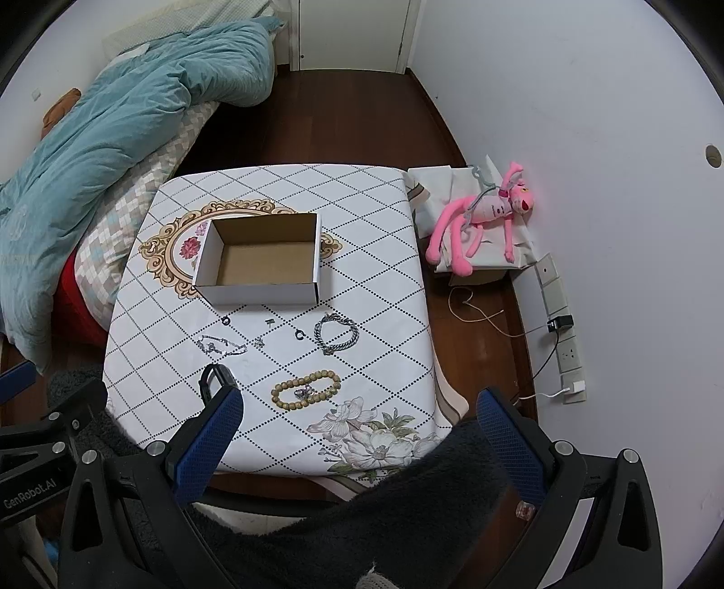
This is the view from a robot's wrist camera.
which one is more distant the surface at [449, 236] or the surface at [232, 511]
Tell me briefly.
The surface at [449, 236], by depth.

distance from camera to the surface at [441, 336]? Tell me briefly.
87.8 centimeters from the camera.

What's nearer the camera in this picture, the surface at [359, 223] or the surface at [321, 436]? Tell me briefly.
The closer one is the surface at [321, 436].

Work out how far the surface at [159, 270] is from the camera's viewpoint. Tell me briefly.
Its depth is about 41.3 centimeters.

